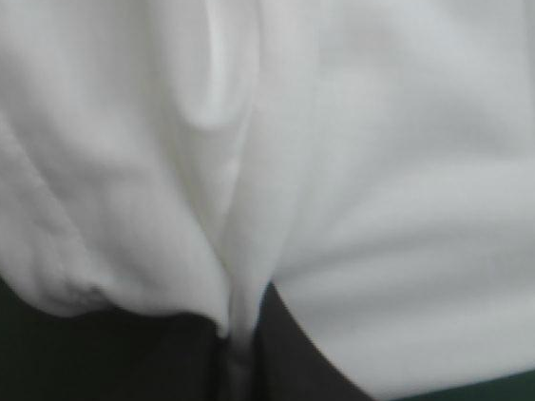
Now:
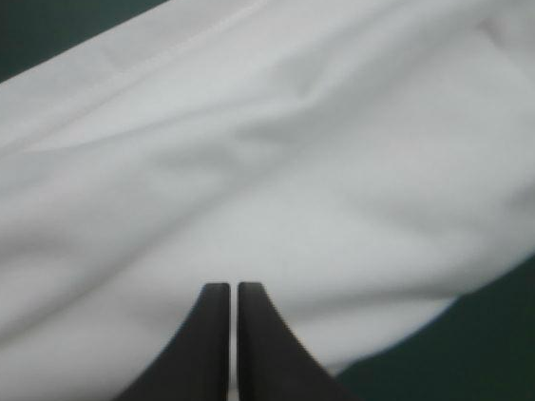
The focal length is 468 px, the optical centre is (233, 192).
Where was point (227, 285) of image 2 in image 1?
on the gripper
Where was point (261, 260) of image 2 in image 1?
out of view
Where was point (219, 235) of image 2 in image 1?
out of view
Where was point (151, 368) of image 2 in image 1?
on the gripper
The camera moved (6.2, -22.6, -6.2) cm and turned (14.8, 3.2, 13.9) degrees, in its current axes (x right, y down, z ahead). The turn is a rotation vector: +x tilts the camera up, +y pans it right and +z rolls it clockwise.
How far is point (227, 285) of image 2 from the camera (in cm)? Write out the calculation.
Match in image 1: it moves with the camera, so can't triangulate
Depth ≈ 11.5 cm
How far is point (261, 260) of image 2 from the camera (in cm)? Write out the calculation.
Match in image 1: out of view, so can't triangulate
Depth ≈ 17.1 cm
